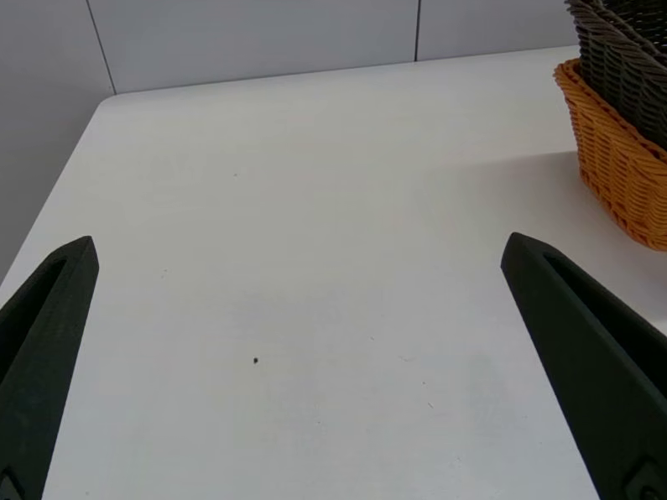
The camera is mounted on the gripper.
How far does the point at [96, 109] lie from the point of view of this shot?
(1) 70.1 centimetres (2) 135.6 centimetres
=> (1) 70.1 centimetres
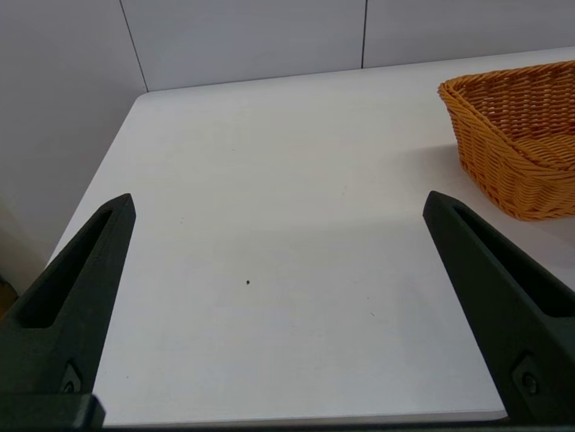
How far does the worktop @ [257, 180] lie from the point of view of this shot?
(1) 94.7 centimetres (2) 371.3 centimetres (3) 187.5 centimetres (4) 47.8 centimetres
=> (4) 47.8 centimetres
